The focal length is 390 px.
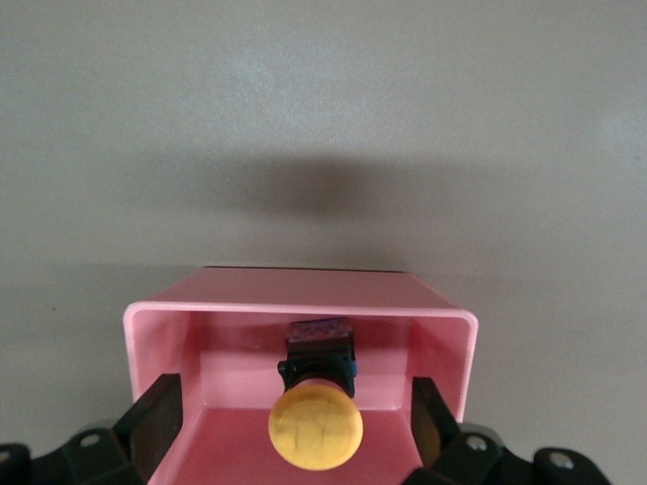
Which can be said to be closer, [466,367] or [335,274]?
[466,367]

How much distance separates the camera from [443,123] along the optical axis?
21.4 cm

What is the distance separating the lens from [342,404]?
6.17 inches

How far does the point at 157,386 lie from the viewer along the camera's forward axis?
136 mm

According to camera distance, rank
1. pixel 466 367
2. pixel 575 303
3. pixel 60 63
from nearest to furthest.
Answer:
pixel 466 367 → pixel 60 63 → pixel 575 303

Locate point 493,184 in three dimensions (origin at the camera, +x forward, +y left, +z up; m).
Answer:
(0.222, -0.096, 0.034)

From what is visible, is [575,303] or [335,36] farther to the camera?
[575,303]

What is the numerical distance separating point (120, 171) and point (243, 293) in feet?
0.341

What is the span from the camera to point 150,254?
224 mm

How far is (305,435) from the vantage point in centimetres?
15.7

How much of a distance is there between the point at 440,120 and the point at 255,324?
0.517 ft

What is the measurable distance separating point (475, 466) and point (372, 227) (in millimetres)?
145

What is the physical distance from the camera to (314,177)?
218 millimetres

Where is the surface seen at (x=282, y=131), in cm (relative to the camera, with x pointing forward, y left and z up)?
(21.1, 2.4, 6.1)

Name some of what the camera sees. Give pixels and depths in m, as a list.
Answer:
- pink bin (303, 309): 0.162 m
- yellow button (315, 429): 0.157 m

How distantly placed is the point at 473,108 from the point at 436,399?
15.8 cm

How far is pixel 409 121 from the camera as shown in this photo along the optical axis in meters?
0.213

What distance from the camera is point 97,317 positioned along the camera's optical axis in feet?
0.761
